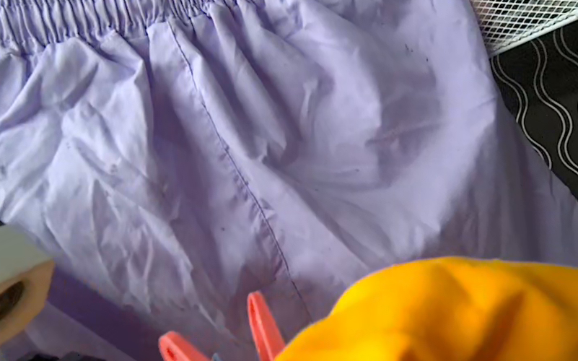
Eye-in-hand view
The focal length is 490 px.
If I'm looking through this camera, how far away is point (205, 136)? 13.1 inches
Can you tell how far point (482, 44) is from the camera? 14.6 inches
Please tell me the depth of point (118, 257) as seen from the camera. 12.5 inches
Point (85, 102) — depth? 12.9 inches
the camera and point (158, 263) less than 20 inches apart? Yes
